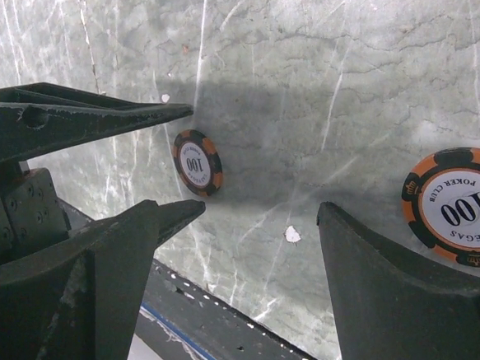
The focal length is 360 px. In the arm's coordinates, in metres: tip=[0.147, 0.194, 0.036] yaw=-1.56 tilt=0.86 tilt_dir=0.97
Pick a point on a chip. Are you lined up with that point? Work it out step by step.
Chip: at (473, 200)
Going straight down, the gripper lands at: (279, 184)
Gap right in the image ≈ 0.077 m
Gap up in the image ≈ 0.022 m (as if seen from straight overhead; perspective puts the point's pixel below the landing spot)
Image right, in the arm's axes = (cos(yaw), sin(yaw)) = (cos(-1.56), sin(-1.56)) = (0.011, -1.000)
Image up, in the arm's axes = (-sin(yaw), cos(yaw)) = (1.000, 0.011)
Move = gap right * image right + gap up * image up = 0.077 * (0.011, -1.000) + 0.022 * (1.000, 0.011) = (0.023, -0.077) m
Goal = tip + move = (0.147, 0.194) + (0.023, -0.077) = (0.170, 0.117) m
Distance to move = sqrt(0.023^2 + (-0.077)^2) = 0.080 m
Lined up (within 0.02 m)? 0.080 >= 0.02, so no
